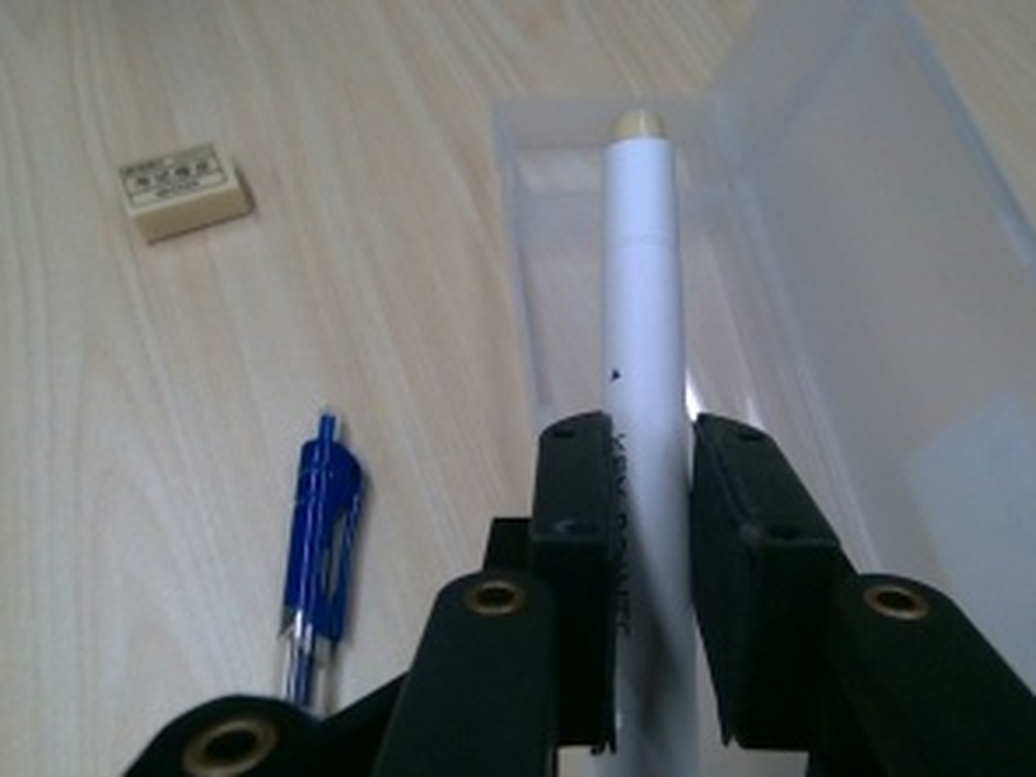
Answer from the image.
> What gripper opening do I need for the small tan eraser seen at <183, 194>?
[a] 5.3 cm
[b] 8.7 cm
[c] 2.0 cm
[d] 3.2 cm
d
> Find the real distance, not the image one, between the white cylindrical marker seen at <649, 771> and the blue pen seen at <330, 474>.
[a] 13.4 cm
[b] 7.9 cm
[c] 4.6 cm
a
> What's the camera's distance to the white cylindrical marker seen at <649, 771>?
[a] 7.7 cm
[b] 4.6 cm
a
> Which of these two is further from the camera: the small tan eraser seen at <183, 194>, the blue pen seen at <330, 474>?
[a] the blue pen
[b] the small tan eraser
b
